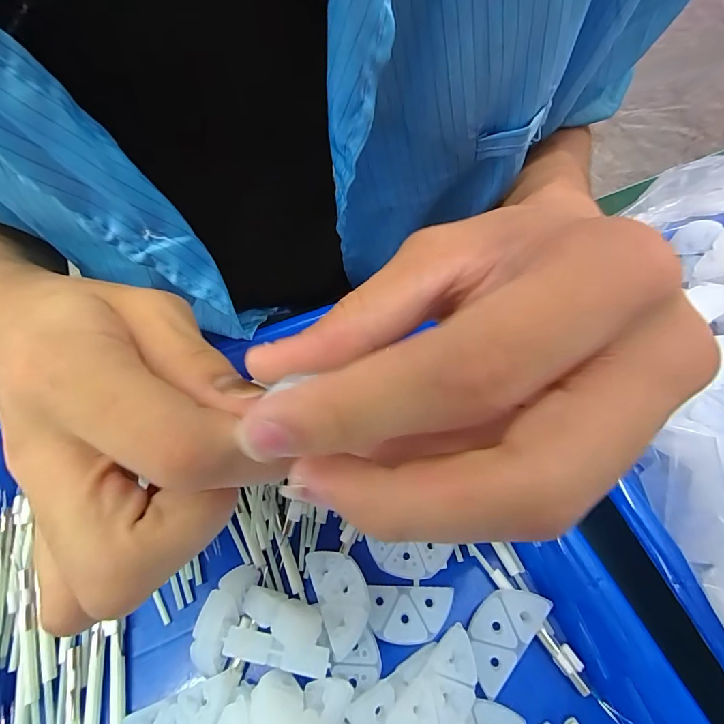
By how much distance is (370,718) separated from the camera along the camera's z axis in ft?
0.44

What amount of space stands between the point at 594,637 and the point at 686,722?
29mm

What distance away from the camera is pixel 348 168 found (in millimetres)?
168

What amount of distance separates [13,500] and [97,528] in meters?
0.14

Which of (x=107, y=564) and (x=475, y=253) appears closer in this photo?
(x=107, y=564)

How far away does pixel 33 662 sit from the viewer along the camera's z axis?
154 mm

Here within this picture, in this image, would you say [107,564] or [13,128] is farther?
[13,128]

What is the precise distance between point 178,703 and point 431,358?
6.47 inches

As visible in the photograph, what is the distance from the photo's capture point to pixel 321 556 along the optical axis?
167mm

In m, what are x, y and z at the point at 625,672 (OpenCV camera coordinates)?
(0.093, 0.109, 0.138)

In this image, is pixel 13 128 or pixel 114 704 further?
pixel 114 704

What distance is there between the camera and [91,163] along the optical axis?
13.3 cm

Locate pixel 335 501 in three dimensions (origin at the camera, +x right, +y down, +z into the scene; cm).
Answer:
(-0.6, 3.0, 8.3)

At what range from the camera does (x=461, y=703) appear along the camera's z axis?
135 millimetres

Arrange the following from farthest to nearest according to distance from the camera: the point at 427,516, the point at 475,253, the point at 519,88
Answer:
the point at 519,88 > the point at 475,253 > the point at 427,516

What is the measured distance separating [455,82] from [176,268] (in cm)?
14.0

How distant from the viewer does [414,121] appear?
0.574 ft

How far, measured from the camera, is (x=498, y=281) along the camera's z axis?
0.336 ft

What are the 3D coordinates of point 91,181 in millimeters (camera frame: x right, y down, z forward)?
(-95, -63, 137)

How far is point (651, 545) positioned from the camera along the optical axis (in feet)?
0.50

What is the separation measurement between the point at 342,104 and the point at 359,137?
0.042 ft

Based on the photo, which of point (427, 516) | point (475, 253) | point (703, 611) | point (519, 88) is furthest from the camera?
point (519, 88)

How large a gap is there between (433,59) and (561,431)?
15.6 cm
